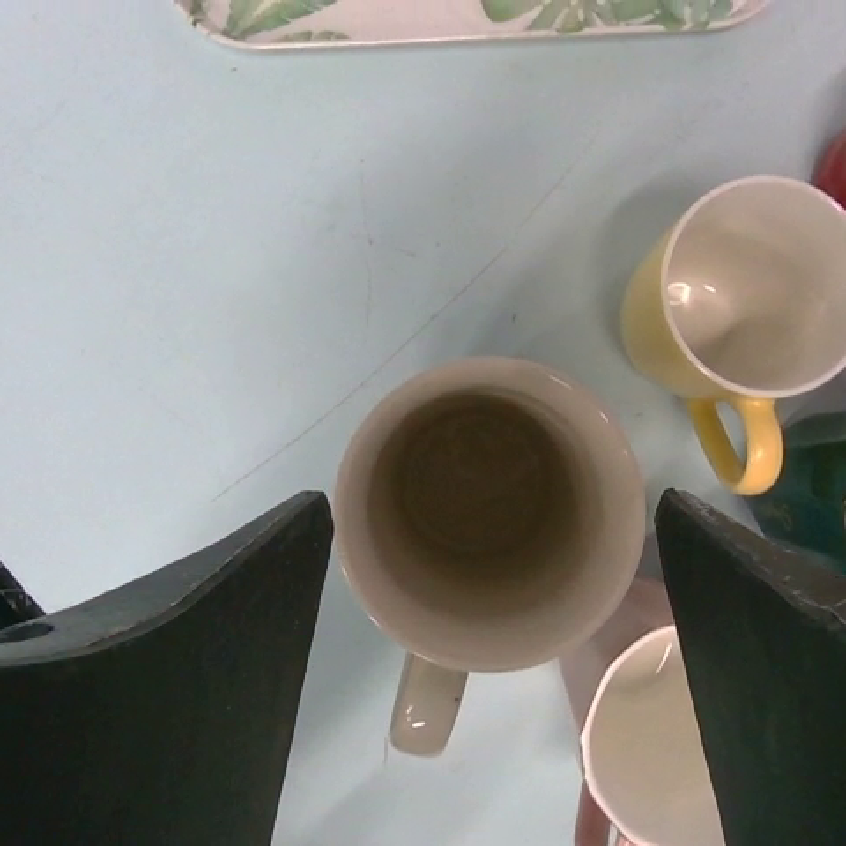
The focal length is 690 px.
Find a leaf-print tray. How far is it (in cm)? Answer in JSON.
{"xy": [256, 25], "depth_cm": 33.3}
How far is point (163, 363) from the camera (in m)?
0.332
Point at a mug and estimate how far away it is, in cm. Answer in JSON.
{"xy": [492, 503], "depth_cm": 33.3}
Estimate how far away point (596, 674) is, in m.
0.234
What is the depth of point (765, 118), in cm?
35.1
